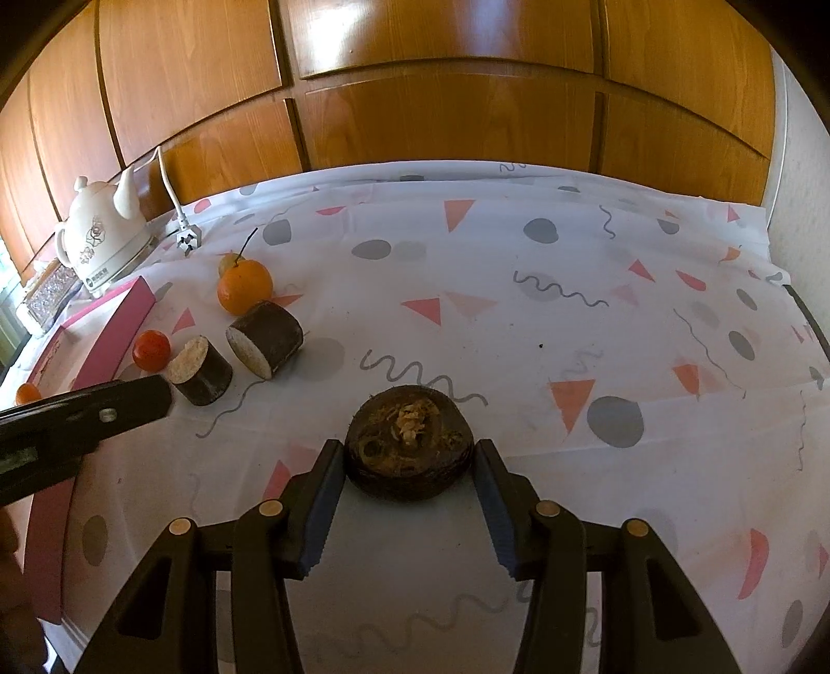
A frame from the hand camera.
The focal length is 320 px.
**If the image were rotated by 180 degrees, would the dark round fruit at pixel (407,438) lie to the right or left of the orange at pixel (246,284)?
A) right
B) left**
B)

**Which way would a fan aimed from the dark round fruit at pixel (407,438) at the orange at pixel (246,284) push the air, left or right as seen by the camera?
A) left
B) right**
A)

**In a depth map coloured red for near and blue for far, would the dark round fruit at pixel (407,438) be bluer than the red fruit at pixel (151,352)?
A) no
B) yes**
A)

